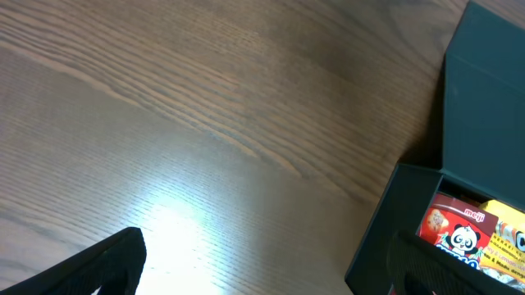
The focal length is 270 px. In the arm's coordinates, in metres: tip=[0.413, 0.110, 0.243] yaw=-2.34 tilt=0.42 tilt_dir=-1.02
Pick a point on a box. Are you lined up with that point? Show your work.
Box: pixel (480, 169)
Spot straight below the gripper: (241, 164)
Error right in the image ~ 0.269 m
Error up in the image ~ 0.003 m
Image right, in the arm's axes = (cos(yaw), sin(yaw)) = (cos(-2.34), sin(-2.34)) = (-0.696, -0.718)
Image up, in the arm's axes = (-sin(yaw), cos(yaw)) = (0.718, -0.696)
Move = error right * image right + error up * image up = 0.269 * (-0.696, -0.718) + 0.003 * (0.718, -0.696) = (-0.185, -0.195) m
New position = tip + move = (0.413, 0.110) + (-0.185, -0.195) = (0.228, -0.085) m
Length of the move = sqrt((-0.185)**2 + (-0.195)**2) = 0.269 m
Lined up (within 0.02 m)? 0.269 >= 0.02, so no
